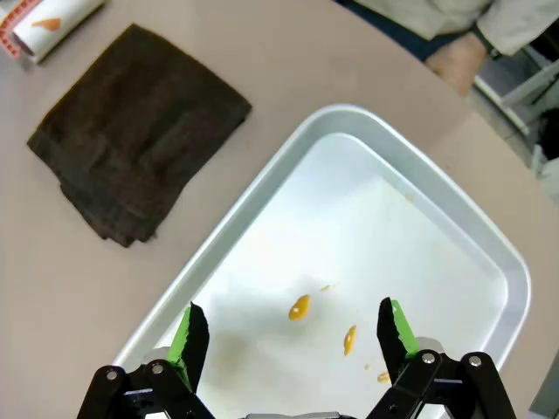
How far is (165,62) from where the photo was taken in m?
0.255

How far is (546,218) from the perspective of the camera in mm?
302

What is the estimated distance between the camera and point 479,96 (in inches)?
45.19

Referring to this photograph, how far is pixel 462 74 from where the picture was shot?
0.371 metres

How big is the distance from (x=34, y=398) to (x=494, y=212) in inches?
19.75

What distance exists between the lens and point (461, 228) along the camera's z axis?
0.906 ft

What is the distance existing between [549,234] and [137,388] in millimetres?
444

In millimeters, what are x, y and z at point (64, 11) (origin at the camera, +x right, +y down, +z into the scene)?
(-220, -207, 223)

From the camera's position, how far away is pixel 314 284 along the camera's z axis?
0.818ft

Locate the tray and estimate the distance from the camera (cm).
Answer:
[393,228], 26.7 cm

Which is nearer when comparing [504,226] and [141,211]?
[141,211]

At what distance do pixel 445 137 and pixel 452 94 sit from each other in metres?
0.062

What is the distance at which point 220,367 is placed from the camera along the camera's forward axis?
228mm

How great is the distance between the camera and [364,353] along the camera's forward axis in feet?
0.803

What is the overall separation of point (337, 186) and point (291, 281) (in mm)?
88

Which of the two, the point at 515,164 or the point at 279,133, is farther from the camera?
the point at 515,164

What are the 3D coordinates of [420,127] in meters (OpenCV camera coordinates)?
(0.141, -0.087, 0.292)

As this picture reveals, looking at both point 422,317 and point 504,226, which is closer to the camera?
point 422,317
